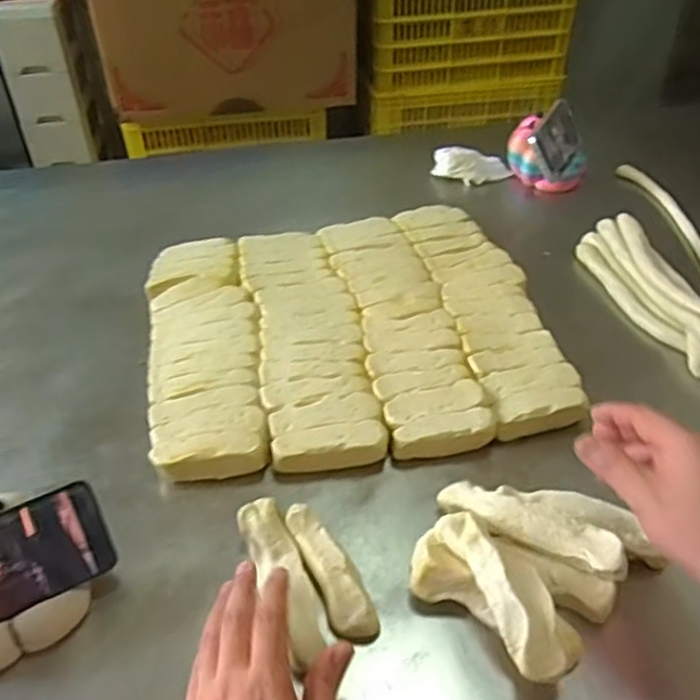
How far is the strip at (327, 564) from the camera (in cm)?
56.4
